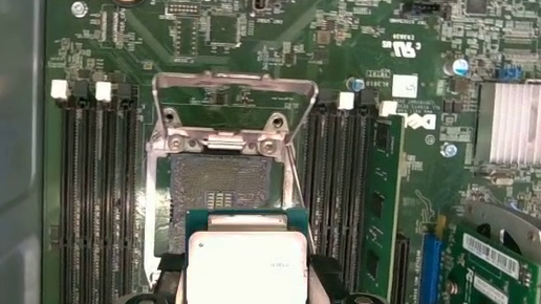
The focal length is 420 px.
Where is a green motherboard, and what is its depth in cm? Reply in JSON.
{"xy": [379, 26], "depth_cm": 21.6}
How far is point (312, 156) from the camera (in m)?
0.216
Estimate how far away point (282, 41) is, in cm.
21.4
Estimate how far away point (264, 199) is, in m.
0.216
